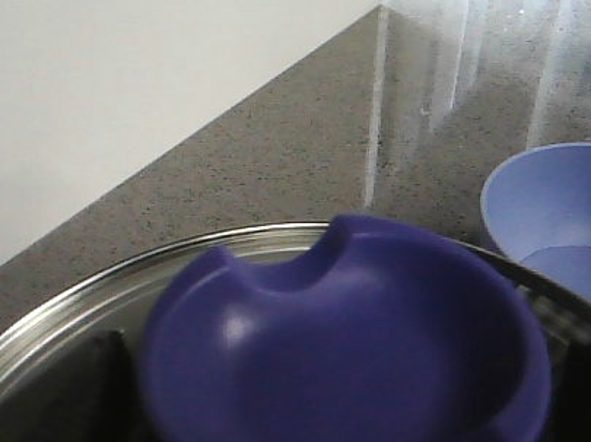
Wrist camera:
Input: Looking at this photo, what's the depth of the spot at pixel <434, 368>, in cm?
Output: 11.5 centimeters
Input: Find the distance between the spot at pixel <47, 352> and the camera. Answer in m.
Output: 0.167 meters
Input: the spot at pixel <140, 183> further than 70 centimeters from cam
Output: no
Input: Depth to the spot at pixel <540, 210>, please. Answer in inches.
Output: 15.9 inches
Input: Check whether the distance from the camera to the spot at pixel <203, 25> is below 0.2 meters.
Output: no
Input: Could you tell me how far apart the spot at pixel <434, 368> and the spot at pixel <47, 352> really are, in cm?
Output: 9.3 centimeters
